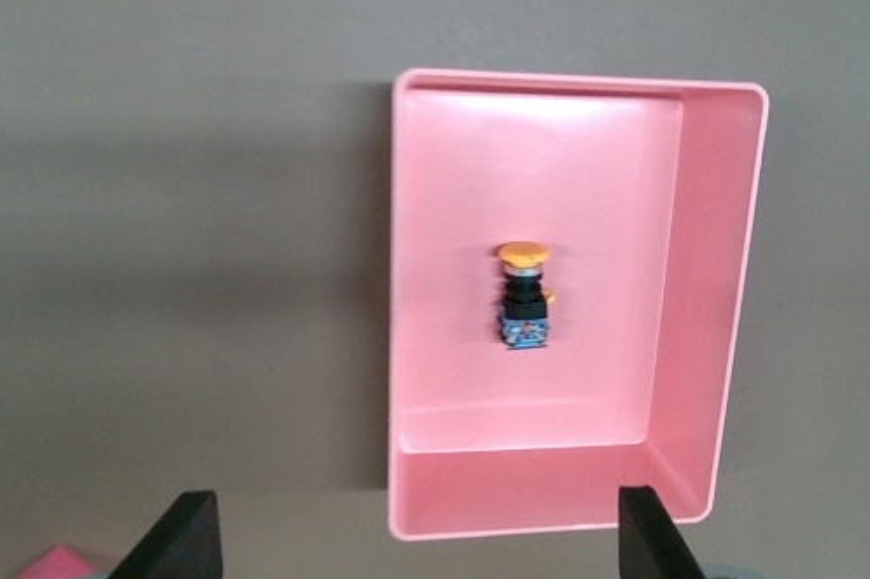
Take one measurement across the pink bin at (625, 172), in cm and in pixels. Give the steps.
Physical span ≈ 25.6 cm
Edge pixels: (392, 304), (737, 313)
Span in the image = √((737 - 392)² + (313 - 304)²) = 345 px
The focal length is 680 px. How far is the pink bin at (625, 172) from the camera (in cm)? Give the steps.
Depth = focal length × physical span / span in the image = 680 × 25.6 / 345 = 50.5 cm
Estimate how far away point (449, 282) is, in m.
0.538
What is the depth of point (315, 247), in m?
0.516
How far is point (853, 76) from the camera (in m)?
0.543
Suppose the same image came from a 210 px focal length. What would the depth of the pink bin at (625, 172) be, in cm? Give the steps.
Depth = focal length × physical span / span in the image = 210 × 25.6 / 345 = 15.6 cm
